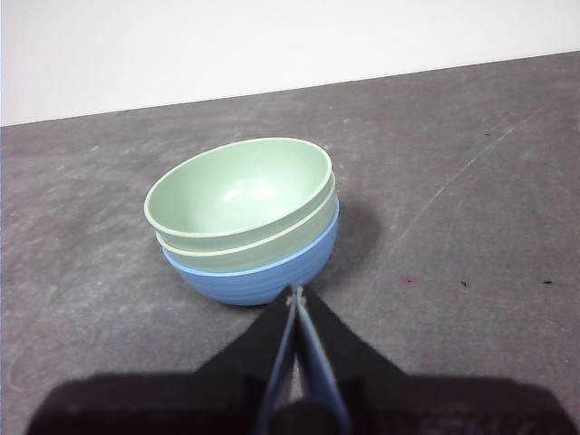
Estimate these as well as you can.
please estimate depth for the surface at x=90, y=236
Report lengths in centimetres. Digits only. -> 43.9
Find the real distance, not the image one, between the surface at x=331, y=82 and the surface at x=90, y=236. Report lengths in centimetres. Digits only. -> 48.9
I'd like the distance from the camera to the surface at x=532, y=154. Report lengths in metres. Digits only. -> 0.414
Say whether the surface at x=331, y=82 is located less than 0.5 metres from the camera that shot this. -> No.
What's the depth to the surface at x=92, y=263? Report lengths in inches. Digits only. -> 15.6
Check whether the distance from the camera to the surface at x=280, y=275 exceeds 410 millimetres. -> No.
